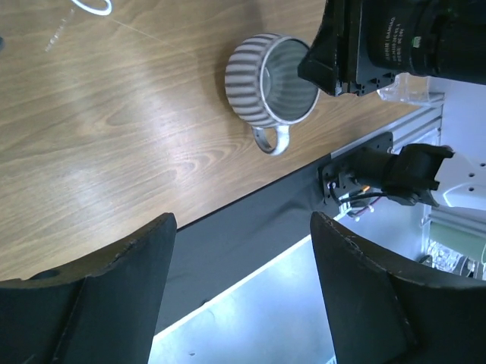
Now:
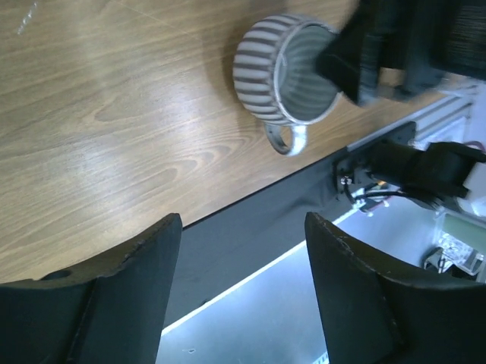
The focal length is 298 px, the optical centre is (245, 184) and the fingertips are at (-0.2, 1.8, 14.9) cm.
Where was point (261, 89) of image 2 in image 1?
[249, 91]
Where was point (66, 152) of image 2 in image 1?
[80, 152]
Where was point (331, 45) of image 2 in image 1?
[308, 53]
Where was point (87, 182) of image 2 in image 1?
[97, 180]
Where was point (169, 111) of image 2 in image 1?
[170, 118]
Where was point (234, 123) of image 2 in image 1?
[226, 130]
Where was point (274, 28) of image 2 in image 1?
[259, 41]
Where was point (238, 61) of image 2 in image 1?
[228, 70]
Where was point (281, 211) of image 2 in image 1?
[273, 214]
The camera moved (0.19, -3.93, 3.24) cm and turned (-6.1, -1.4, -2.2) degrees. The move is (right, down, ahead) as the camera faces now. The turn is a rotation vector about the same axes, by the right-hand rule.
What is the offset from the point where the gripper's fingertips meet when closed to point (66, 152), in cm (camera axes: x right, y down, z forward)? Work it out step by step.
Same point in image 1: (80, 152)
Lens distortion: small
Without the rotation = (80, 152) rotated by (6.1, 1.4, 2.2) degrees = (88, 114)
Shift in y = 114 - 152 = -38 px
Pixels from centre = 114 - 184 = -70 px
Depth = (focal length * move down - pixels from centre * move ahead) / shift = (298 * (-3.93) - (-70) * 3.24) / (-38) = (-1171.14 - (-226.8)) / (-38) = -944.34 / (-38) = 24.9 cm
Right of the camera: about -15.2 cm
Down from the camera: about -2.7 cm
Offset = (right, down, depth) - fingertips = (-15.2, -2.7, 24.9) - (-0.2, 1.8, 14.9) = (-15.0, -4.5, 10.0) cm
Is that point where the fingertips would close? no
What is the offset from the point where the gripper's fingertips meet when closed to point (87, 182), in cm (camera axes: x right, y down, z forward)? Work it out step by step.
Same point in image 1: (97, 180)
Lens distortion: small
Without the rotation = (97, 180) rotated by (6.1, 1.4, 2.2) degrees = (106, 143)
Shift in y = 143 - 182 = -39 px
Pixels from centre = 143 - 184 = -41 px
Depth = (focal length * move down - pixels from centre * move ahead) / shift = (298 * (-3.93) - (-41) * 3.24) / (-39) = (-1171.14 - (-132.84)) / (-39) = -1038.3 / (-39) = 26.6 cm
Right of the camera = (x - centre x) * depth / focal length = (87 - 245) * 26.6 / 298 = -14.1 cm
Down from the camera = (y - centre y) * depth / focal length = (182 - 184) * 26.6 / 298 = -0.2 cm
Offset = (right, down, depth) - fingertips = (-14.1, -0.2, 26.6) - (-0.2, 1.8, 14.9) = (-13.9, -2.0, 11.7) cm
Is that point where the fingertips would close? no
